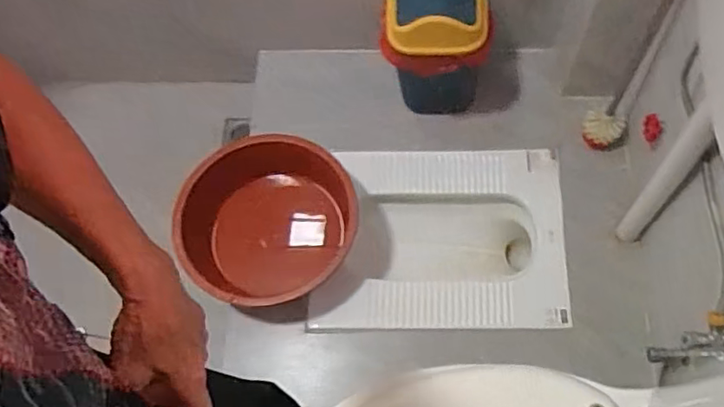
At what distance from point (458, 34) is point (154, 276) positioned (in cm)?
93.6

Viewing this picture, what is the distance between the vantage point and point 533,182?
1.341 meters

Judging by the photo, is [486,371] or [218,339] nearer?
[486,371]

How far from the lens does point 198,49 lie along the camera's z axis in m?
1.606

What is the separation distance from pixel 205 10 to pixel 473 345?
3.380ft

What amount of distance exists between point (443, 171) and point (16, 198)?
108.0 cm

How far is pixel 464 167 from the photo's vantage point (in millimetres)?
1393

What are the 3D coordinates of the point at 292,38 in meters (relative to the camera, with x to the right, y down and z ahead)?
(-0.167, -0.422, 1.575)

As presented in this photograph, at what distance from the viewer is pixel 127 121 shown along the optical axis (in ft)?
4.733

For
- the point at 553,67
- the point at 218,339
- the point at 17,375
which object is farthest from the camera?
the point at 553,67

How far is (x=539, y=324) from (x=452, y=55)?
0.611m

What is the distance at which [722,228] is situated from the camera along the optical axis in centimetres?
85.6

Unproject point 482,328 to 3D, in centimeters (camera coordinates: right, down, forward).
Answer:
(26.8, 27.5, 123.2)

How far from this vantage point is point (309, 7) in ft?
4.887

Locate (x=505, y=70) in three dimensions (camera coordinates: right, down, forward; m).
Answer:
(0.371, -0.337, 1.470)

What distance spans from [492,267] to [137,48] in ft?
3.483

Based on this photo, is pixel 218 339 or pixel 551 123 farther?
pixel 551 123

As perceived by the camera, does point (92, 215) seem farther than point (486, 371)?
No

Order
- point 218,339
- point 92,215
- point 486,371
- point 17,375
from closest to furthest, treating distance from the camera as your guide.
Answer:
1. point 17,375
2. point 92,215
3. point 486,371
4. point 218,339

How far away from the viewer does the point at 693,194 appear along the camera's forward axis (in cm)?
116.1

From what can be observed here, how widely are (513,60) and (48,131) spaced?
1.239 metres

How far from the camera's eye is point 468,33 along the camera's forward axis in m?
1.199

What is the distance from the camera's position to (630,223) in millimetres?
1210
